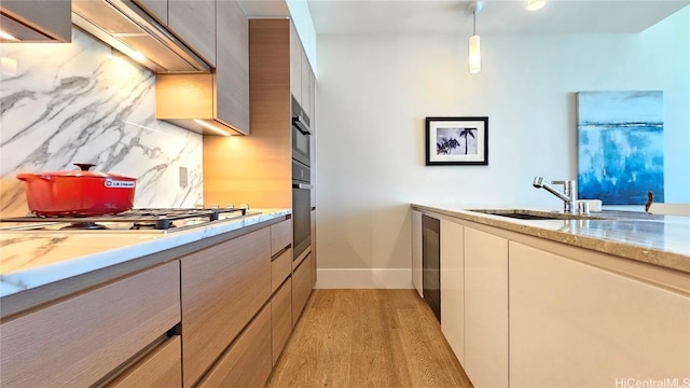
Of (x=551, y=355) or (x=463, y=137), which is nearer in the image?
(x=551, y=355)

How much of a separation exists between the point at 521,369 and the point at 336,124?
2720 millimetres

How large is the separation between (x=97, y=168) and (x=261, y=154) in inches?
36.6

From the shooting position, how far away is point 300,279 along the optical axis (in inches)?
92.1

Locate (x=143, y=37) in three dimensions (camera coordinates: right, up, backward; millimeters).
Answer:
(-729, 569, -1199)

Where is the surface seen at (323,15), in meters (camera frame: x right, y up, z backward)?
(-0.19, 1.58, -2.93)

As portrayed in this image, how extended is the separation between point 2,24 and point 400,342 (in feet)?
7.08

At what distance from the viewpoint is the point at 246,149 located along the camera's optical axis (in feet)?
6.84

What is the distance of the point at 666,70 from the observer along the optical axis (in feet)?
10.7

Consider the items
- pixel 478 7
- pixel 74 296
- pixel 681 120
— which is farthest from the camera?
pixel 681 120

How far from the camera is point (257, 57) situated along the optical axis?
206 cm

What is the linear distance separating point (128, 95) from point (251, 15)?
3.18 ft

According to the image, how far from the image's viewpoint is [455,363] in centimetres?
180

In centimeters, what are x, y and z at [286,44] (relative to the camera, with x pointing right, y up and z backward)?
(-37, 93, -206)

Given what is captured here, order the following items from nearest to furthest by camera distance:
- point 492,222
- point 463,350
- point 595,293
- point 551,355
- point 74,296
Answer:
point 74,296 < point 595,293 < point 551,355 < point 492,222 < point 463,350

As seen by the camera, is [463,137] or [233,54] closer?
[233,54]

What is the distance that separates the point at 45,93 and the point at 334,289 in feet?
8.85

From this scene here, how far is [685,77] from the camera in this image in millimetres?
3252

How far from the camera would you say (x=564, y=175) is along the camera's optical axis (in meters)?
3.27

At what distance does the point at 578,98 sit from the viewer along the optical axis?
324cm

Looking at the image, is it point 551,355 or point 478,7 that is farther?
point 478,7

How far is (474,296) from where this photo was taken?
1.39 metres

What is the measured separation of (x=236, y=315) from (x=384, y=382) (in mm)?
942
